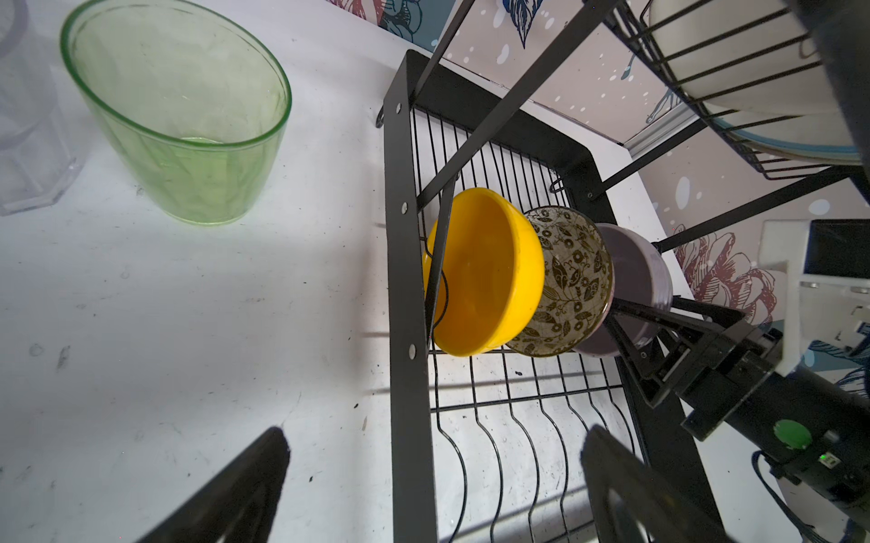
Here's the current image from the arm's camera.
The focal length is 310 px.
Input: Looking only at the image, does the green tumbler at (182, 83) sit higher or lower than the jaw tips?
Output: Higher
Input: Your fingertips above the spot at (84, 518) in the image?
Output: Yes
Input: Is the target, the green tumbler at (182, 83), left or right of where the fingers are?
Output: Left
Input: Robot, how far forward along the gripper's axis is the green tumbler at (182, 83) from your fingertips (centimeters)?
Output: Approximately 14.7 centimeters
